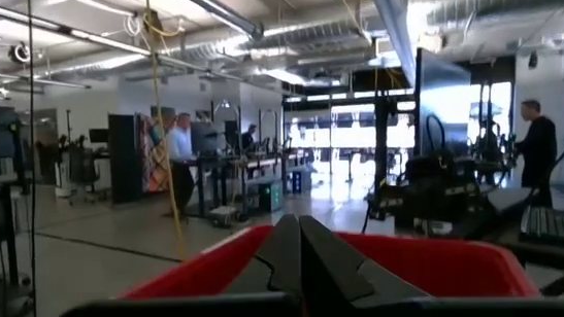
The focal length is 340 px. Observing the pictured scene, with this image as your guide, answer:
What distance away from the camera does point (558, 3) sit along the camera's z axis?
11.989ft

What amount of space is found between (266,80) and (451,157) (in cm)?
546.3

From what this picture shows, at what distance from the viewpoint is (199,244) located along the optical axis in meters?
3.55

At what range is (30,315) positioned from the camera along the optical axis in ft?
7.18

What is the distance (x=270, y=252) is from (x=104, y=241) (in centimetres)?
434.1

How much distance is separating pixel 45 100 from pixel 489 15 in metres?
6.73

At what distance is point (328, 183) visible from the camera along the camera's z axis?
218.14 inches

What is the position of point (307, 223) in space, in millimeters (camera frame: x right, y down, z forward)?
(7, 19, 98)

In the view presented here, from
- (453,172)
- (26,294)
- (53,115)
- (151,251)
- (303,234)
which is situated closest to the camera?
(303,234)

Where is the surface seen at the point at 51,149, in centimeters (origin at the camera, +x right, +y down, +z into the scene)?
(-404.6, -15.6, 562.5)

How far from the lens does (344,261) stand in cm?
7.2

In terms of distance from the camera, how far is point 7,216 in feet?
7.83

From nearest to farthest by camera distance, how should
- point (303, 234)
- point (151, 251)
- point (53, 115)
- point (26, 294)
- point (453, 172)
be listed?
point (303, 234), point (453, 172), point (26, 294), point (151, 251), point (53, 115)

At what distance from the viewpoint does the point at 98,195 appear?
5777 millimetres

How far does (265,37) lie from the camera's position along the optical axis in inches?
185.98

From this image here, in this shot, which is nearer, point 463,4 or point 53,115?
point 463,4

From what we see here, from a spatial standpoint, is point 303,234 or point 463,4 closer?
point 303,234

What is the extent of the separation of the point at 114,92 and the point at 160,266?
3942 mm

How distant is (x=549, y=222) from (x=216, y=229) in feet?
11.50

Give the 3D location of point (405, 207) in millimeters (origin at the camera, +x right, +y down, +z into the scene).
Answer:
(240, 96, 658)

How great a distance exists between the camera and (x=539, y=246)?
921 millimetres

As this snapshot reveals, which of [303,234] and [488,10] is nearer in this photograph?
[303,234]

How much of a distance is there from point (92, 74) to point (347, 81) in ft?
14.44
